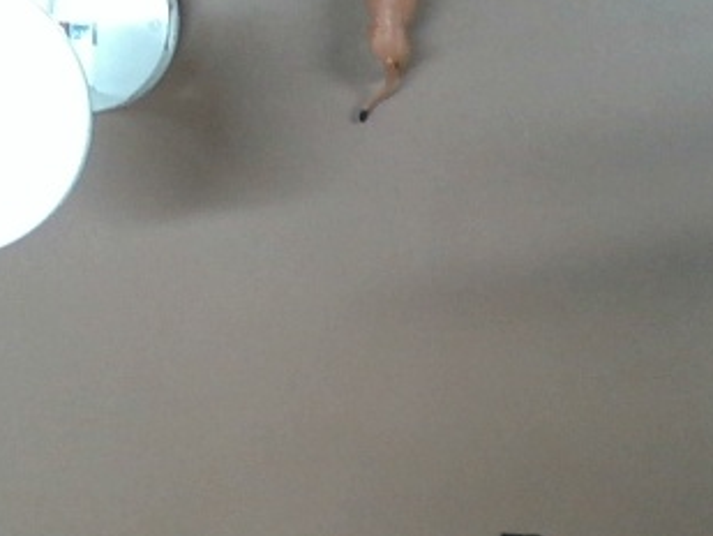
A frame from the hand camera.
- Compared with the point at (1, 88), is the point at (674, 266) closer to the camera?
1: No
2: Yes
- 1
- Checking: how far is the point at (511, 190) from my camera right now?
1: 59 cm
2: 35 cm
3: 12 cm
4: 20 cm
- 1
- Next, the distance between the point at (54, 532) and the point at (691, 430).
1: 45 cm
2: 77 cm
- 1
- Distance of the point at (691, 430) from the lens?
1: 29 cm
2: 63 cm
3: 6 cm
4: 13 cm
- 2
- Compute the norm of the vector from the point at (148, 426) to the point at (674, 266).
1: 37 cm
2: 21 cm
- 1
